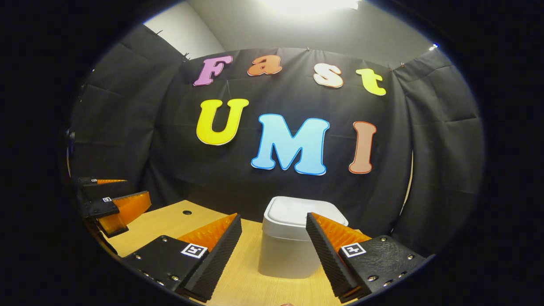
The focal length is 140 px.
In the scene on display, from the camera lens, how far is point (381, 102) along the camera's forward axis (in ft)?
1.92

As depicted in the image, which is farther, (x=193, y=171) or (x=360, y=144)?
(x=193, y=171)

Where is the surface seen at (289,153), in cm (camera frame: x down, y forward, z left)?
(0.4, 62.3, -7.9)

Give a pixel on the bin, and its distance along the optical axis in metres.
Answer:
[290,244], 0.240 metres

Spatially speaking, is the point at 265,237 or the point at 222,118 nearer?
the point at 265,237

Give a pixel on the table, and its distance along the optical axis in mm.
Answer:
[167, 221], 441 mm

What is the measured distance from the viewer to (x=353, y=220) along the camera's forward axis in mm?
609

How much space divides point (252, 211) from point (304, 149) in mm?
453

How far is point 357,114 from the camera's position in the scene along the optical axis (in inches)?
23.87

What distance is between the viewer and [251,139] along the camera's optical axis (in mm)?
674

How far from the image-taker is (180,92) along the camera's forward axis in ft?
2.48

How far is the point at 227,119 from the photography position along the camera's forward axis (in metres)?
0.70

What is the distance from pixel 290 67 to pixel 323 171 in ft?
2.31

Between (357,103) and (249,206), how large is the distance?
0.86m

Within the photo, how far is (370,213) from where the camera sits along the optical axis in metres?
0.58

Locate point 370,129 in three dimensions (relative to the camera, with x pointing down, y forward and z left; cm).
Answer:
(-14.1, 58.8, -50.9)

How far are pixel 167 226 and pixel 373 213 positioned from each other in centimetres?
105.6

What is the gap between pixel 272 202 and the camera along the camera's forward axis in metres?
0.39

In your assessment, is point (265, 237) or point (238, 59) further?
point (238, 59)
